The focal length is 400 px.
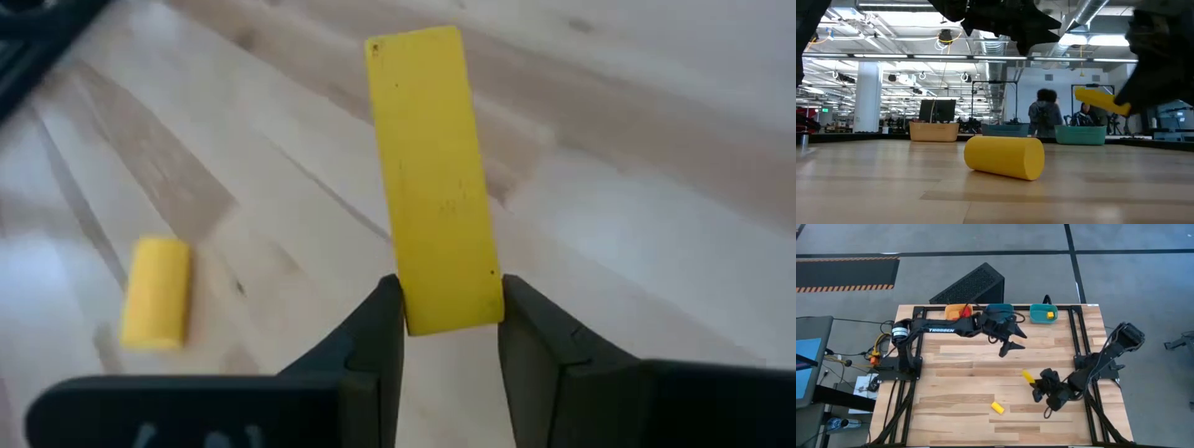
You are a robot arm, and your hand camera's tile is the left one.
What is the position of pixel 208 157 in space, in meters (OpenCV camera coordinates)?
(-0.142, -0.051, 0.292)

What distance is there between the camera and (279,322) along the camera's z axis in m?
0.215

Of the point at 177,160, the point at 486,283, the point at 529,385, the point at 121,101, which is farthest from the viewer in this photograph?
the point at 121,101

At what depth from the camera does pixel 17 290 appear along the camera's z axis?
333 millimetres

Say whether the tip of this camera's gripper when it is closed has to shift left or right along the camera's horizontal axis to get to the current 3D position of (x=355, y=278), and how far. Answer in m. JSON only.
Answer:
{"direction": "left", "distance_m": 0.036}

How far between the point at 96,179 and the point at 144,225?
0.100m

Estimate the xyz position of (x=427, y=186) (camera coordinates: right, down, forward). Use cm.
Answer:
(0.6, -1.0, 10.2)

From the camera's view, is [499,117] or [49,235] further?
[49,235]

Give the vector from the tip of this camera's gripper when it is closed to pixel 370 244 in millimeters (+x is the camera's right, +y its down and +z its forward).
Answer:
(-28, -10, 100)

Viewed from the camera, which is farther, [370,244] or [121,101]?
[121,101]

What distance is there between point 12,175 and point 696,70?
588mm

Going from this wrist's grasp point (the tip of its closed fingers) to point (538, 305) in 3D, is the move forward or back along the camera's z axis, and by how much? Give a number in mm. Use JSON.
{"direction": "back", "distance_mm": 24}

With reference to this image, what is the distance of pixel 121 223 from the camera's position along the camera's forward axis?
1.004 ft

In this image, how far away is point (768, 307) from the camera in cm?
13.6

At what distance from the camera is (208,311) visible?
23.8 cm

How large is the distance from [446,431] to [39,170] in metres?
0.467

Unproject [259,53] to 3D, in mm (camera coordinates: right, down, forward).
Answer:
(-113, -135, 313)

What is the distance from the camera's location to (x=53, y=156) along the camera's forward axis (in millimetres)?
395

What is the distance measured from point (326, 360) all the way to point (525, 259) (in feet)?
0.423

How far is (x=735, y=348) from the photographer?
5.33 inches

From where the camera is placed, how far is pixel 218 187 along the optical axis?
0.903ft

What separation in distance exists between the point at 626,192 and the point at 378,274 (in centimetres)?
11.7

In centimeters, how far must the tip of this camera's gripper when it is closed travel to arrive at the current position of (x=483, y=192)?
3.0

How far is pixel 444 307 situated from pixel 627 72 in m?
0.157

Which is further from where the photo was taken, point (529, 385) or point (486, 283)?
point (486, 283)

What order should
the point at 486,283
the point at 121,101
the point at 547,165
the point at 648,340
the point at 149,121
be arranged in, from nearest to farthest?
1. the point at 486,283
2. the point at 648,340
3. the point at 547,165
4. the point at 149,121
5. the point at 121,101

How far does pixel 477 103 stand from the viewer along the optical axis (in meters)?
0.214
